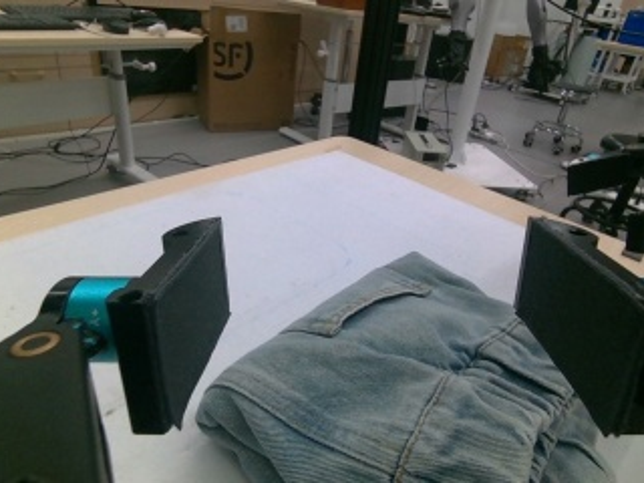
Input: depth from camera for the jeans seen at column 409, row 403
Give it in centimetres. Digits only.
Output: 19.0
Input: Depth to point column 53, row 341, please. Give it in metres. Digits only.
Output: 0.065
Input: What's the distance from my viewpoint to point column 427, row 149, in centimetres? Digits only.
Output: 210.2
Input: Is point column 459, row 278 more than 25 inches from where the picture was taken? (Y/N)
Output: N
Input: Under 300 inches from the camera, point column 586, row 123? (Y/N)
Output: Y
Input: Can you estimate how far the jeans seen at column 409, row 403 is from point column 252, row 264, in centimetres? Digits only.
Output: 20.4
